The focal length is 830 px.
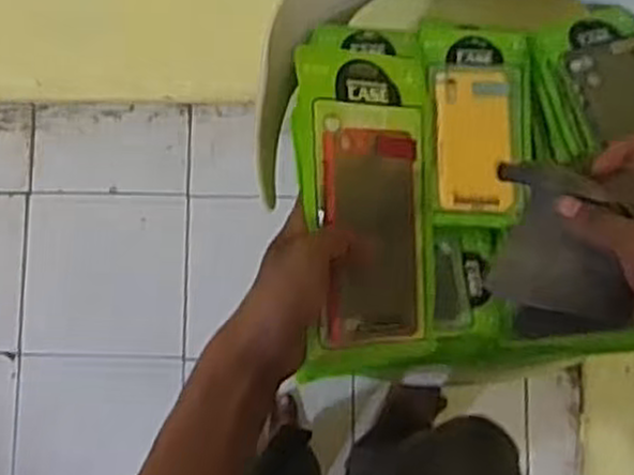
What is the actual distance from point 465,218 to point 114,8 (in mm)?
831

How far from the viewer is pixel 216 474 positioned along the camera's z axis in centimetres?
50.4

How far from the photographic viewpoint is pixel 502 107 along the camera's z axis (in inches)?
35.41

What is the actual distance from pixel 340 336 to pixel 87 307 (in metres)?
1.053

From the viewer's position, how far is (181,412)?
504mm

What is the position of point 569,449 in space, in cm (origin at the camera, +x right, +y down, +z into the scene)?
(43.4, 37.0, 150.9)

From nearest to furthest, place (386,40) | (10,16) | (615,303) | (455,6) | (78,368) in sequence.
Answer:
(615,303) → (386,40) → (455,6) → (10,16) → (78,368)

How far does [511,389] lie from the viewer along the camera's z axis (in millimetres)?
1508

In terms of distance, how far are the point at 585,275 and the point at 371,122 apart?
0.171 meters

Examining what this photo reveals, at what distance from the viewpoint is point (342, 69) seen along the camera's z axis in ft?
1.880

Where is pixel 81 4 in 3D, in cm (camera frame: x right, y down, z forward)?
(-39.9, -39.6, 137.9)

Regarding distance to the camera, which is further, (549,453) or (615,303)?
(549,453)

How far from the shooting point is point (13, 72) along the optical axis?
1418 millimetres

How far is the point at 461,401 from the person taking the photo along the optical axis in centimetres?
147.7

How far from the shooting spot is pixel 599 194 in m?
0.542

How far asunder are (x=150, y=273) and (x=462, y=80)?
81.8 cm

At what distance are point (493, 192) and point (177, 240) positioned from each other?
801 mm

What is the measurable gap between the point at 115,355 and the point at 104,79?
1.678 ft

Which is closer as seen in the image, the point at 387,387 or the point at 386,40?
the point at 386,40

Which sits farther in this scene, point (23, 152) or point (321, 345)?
point (23, 152)

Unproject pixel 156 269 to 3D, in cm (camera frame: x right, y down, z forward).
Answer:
(-29.9, 5.9, 153.4)

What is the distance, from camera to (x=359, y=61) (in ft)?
1.908

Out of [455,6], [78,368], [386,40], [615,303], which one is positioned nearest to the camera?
[615,303]
